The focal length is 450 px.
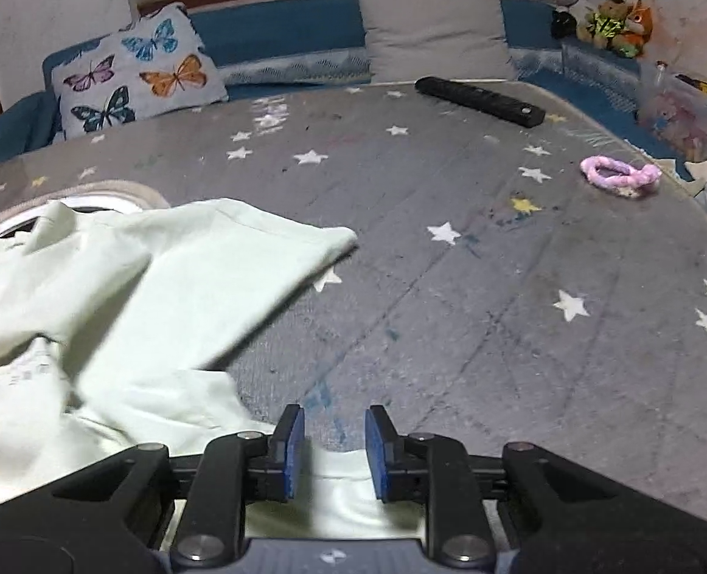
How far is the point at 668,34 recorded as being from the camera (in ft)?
3.970

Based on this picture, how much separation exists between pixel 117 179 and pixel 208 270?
224mm

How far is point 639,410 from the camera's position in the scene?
18.1cm

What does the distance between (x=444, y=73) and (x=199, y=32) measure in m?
0.976

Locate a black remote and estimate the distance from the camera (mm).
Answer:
(479, 101), 472 mm

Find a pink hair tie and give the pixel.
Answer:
(619, 174)

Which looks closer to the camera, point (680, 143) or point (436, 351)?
point (436, 351)

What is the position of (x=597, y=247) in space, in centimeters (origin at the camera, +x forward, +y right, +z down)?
(27.8, 16.8, -2.8)

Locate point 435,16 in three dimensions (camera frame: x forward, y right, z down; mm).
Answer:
(1528, 333, -1063)

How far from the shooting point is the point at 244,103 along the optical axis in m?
0.534

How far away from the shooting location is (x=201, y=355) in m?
0.199

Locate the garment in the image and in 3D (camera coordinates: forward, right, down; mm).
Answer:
(102, 299), at (209, -130, 5)

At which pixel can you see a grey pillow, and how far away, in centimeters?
(434,31), 154.7 centimeters

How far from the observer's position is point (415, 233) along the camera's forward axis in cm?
29.5

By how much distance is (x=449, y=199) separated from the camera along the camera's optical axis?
1.071 feet

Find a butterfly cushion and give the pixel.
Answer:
(132,68)

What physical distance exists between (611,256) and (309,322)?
20.5 centimetres

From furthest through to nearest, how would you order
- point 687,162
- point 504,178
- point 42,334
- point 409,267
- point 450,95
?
point 687,162
point 450,95
point 504,178
point 409,267
point 42,334

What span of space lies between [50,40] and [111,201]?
1.922m

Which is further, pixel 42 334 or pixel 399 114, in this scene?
pixel 399 114

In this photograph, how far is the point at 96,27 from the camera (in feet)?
5.003

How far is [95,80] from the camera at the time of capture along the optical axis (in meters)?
1.328
